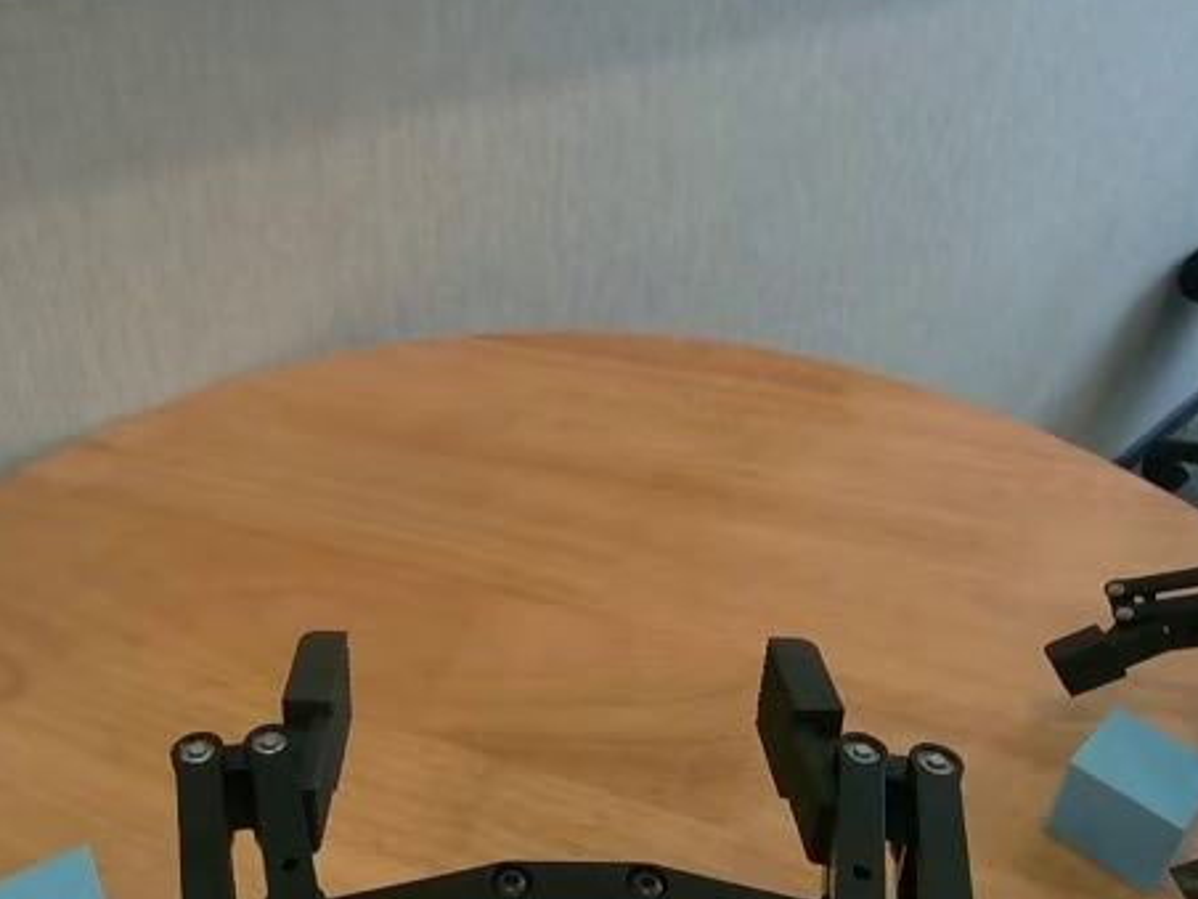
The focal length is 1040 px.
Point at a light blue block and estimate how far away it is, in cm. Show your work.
Location: (1135, 788)
Endpoints: (1095, 857), (1168, 734)
Apparent size = sqrt((1168 - 1095)^2 + (857 - 734)^2) = 143 px
Actual size: about 4.1 cm
Distance = focal length * actual size / apparent size = 1040 * 4.1 / 143 = 29.8 cm
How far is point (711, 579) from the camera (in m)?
0.405
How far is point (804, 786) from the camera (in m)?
0.152
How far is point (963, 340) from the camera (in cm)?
114.4
